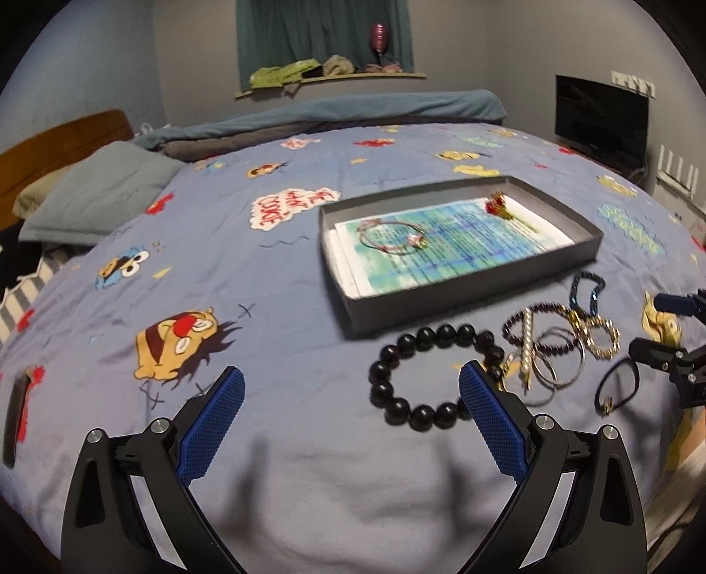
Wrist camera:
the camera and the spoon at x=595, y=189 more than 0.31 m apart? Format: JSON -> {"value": null}
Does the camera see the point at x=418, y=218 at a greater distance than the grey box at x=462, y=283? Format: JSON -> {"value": true}
